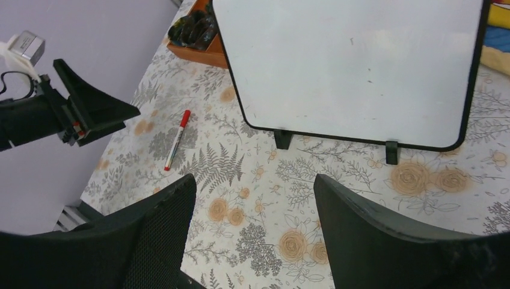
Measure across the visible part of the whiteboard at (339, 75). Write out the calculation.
True size ≈ 28.6 cm
Edges: (231, 75), (469, 75)
Size in the image = 469 − 231 = 238 px
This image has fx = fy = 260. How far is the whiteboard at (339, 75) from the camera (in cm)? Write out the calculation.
Distance = focal length × true size ÷ size in the image = 260 × 28.6 ÷ 238 = 31.2 cm
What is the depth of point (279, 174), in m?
0.41
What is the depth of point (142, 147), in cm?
62.8
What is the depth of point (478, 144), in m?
0.29
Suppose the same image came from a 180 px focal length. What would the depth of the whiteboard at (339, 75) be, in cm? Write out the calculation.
Distance = focal length × true size ÷ size in the image = 180 × 28.6 ÷ 238 = 21.6 cm
